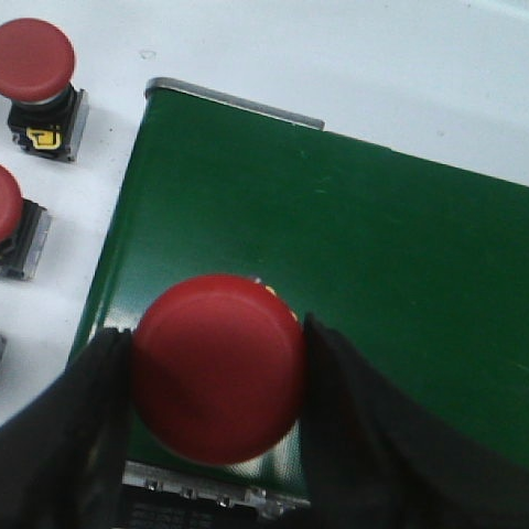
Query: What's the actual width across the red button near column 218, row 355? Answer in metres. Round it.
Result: 0.04 metres
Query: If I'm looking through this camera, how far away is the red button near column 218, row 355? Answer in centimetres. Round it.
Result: 11 centimetres
